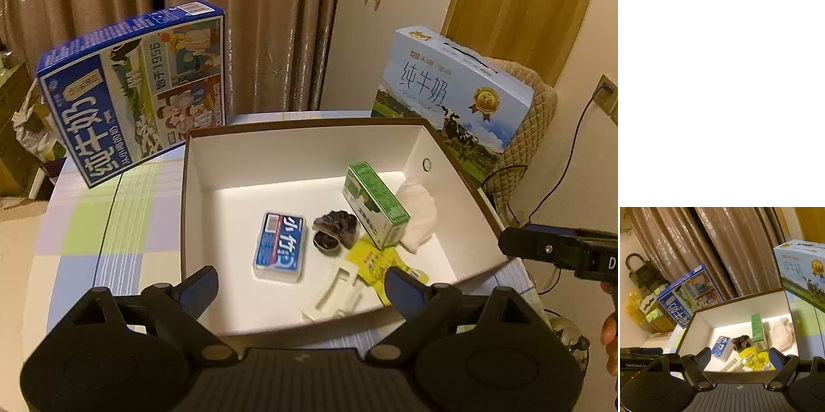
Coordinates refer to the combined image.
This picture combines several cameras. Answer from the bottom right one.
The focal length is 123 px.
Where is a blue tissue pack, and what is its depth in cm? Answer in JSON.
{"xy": [721, 348], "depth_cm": 39.4}
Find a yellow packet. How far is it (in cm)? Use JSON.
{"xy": [753, 358], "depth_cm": 33.7}
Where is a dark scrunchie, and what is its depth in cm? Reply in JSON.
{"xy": [742, 342], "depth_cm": 37.6}
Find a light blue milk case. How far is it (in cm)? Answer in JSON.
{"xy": [812, 275], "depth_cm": 31.2}
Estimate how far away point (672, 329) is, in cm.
124.6
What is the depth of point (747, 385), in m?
0.058
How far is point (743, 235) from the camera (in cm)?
109.0
